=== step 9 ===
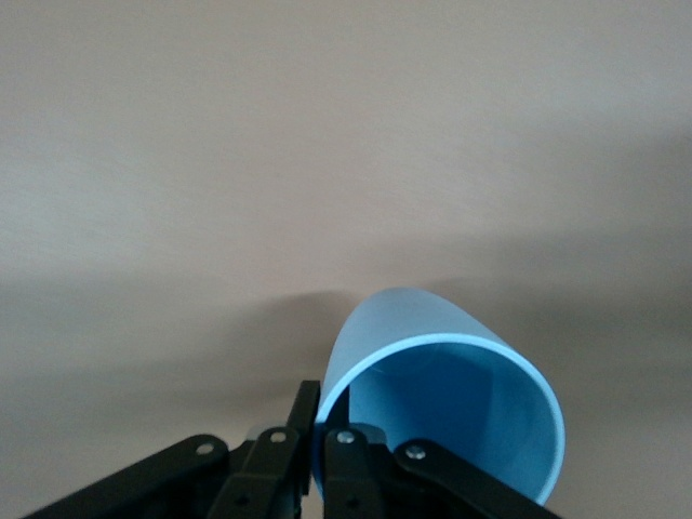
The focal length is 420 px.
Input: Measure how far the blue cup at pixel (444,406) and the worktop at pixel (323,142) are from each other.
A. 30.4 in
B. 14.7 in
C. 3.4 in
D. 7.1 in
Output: D
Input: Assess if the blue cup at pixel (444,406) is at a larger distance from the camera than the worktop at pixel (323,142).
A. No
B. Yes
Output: A
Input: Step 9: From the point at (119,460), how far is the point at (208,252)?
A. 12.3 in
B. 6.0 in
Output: B
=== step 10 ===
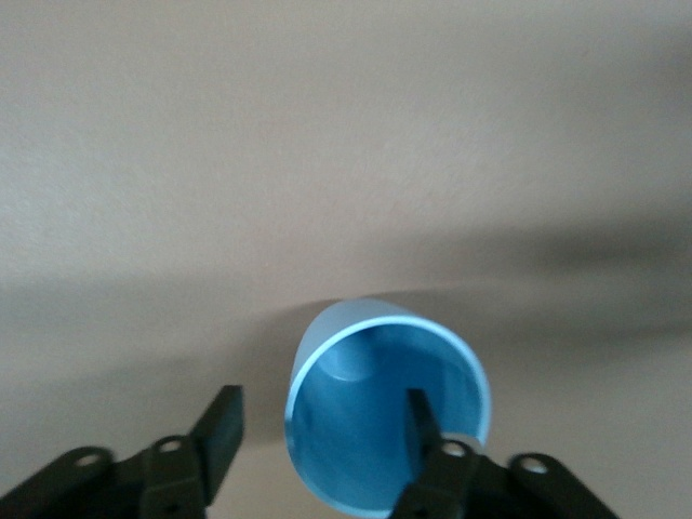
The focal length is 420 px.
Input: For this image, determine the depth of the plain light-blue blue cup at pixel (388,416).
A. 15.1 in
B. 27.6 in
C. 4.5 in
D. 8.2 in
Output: D
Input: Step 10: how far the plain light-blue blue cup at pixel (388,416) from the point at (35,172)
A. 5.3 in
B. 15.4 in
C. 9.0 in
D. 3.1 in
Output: C
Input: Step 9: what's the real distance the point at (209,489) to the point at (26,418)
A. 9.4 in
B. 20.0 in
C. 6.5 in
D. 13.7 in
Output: A
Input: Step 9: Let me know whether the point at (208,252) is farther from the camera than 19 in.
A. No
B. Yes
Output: A
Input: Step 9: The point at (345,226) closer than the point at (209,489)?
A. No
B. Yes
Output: A
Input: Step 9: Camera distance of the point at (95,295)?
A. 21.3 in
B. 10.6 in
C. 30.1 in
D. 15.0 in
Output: B
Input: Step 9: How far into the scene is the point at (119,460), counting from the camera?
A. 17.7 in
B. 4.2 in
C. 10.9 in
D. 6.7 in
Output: C
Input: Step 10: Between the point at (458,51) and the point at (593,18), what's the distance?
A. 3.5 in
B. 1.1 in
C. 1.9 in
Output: A
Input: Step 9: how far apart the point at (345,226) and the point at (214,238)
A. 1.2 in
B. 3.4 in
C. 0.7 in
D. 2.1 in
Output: B
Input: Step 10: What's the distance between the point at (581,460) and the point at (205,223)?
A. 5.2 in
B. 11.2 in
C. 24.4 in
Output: B
